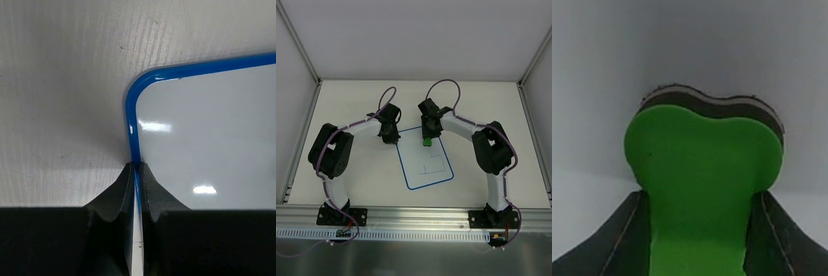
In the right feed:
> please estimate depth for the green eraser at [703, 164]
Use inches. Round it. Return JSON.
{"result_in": 5}
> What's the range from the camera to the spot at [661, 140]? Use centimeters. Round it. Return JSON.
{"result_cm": 14}
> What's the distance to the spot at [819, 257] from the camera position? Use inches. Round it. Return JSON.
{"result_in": 4}
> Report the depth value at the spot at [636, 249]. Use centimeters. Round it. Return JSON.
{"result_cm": 11}
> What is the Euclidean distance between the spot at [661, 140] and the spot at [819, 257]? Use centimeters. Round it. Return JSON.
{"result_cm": 5}
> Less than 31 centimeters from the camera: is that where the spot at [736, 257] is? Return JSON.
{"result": true}
